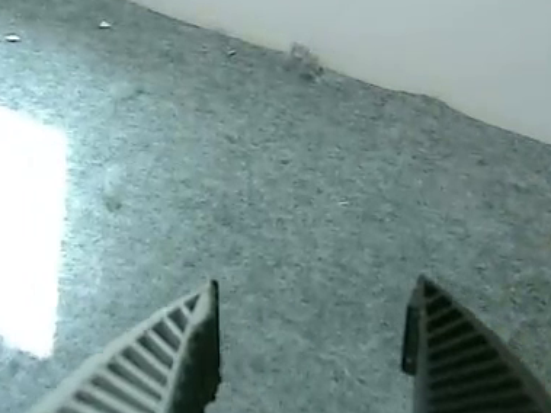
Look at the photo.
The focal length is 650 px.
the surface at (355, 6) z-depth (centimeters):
48
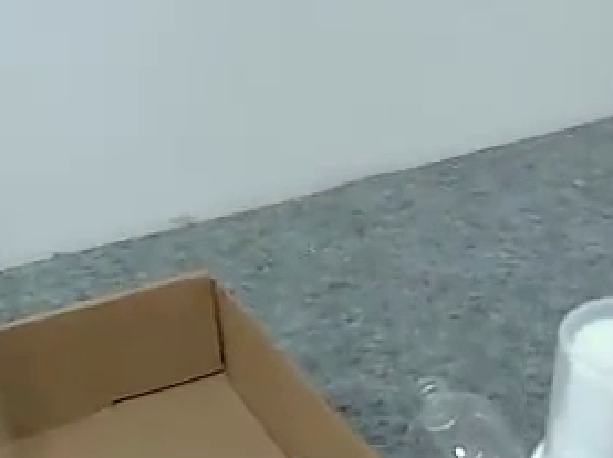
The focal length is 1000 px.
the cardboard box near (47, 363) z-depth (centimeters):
44
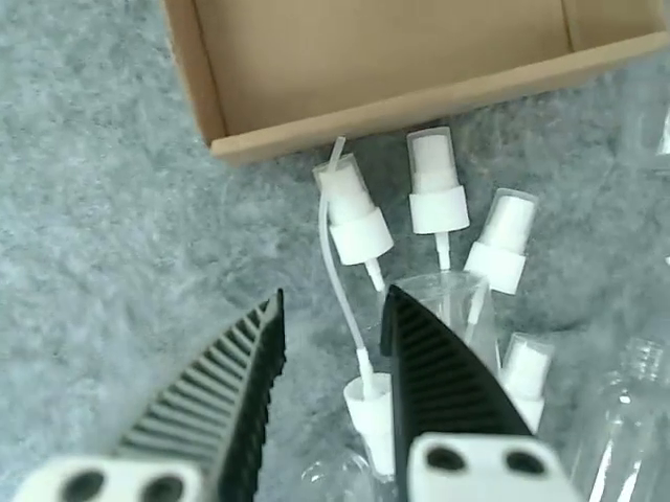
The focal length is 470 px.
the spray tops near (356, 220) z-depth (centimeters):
19
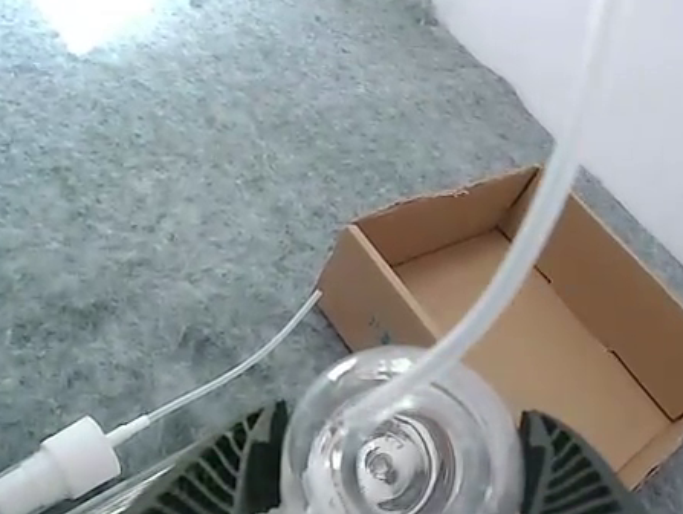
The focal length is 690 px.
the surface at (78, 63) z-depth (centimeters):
42
